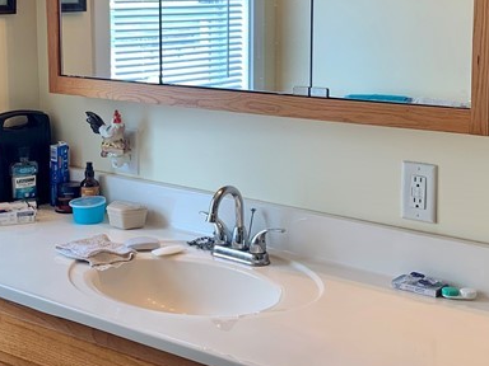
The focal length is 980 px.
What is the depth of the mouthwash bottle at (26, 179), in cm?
251.8
